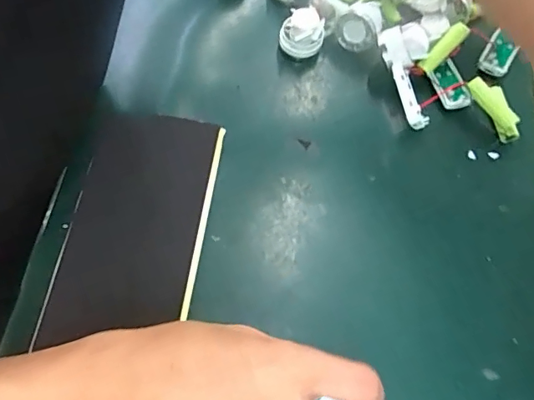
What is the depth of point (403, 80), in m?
0.423
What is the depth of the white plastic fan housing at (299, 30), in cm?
45.6
